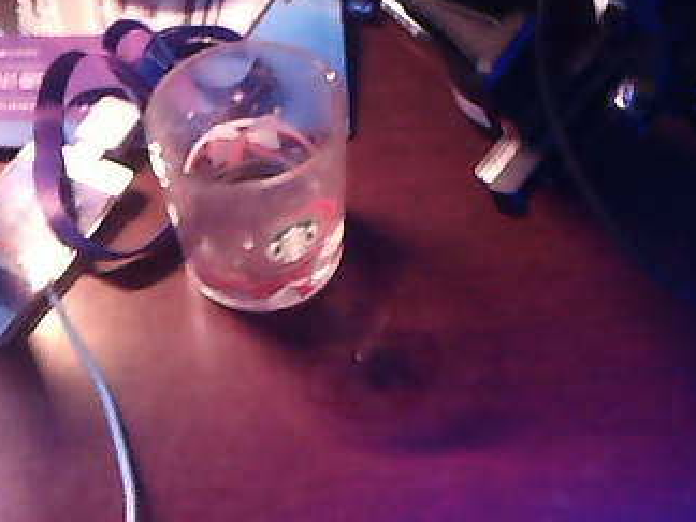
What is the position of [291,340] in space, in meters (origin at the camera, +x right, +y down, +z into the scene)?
(-0.025, 0.034, 0.418)

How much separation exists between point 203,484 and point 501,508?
11.5 centimetres

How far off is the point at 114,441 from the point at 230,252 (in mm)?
90

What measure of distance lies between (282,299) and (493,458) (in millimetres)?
108

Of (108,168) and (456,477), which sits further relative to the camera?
(108,168)

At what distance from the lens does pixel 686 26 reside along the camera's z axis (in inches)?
12.11

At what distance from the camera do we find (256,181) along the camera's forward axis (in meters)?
0.36

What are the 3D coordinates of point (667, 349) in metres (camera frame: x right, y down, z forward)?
(0.132, 0.037, 0.418)

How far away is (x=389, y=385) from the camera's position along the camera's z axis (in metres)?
0.41

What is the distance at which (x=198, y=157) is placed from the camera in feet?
1.21

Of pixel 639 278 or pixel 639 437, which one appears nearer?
pixel 639 437

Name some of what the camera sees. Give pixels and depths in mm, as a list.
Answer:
- cup (250, 172): 370 mm

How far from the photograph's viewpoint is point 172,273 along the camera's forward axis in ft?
1.44

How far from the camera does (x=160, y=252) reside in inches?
17.50

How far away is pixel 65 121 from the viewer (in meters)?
0.47

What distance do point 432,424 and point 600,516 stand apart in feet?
0.23

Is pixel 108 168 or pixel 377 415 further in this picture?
pixel 108 168

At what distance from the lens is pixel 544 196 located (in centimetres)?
46.4
